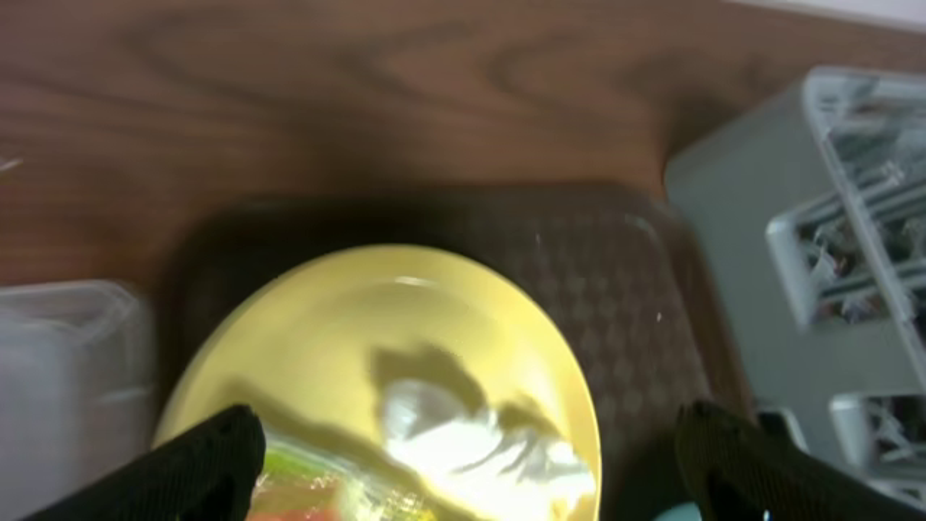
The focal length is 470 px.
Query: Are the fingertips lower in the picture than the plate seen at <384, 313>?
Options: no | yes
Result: yes
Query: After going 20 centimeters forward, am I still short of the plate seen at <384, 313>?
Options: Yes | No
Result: No
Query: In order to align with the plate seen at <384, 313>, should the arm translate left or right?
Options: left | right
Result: left
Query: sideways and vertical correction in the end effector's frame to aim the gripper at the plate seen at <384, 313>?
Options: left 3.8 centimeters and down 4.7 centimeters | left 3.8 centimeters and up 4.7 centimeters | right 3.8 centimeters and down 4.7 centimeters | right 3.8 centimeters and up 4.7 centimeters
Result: left 3.8 centimeters and down 4.7 centimeters
